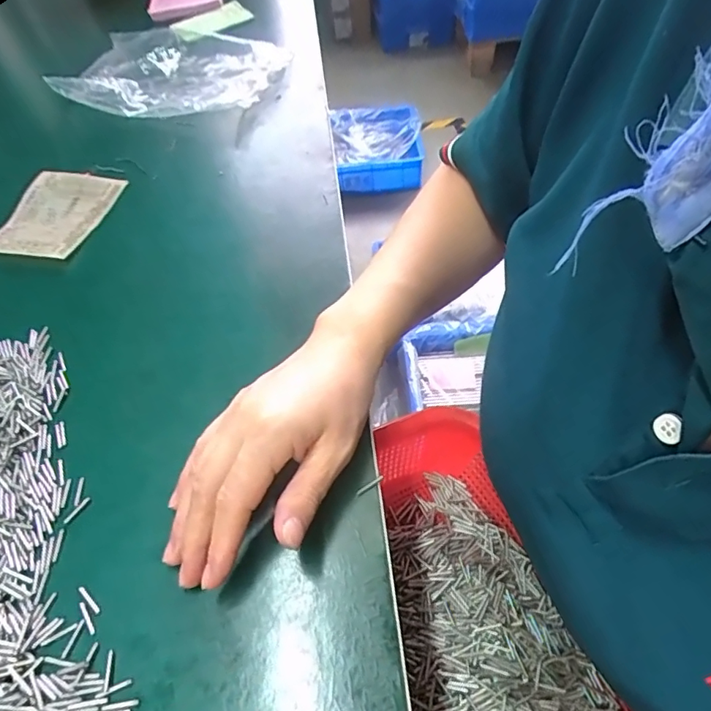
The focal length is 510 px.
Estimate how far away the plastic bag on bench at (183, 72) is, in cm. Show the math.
Opposite edges: (44, 77), (283, 76)
Physical size ≈ 27.9 cm
Size in the image = √((283 − 44)² + (77 − 76)²) = 239 px
Distance = focal length × physical size / size in the image = 510 × 27.9 / 239 = 59.5 cm
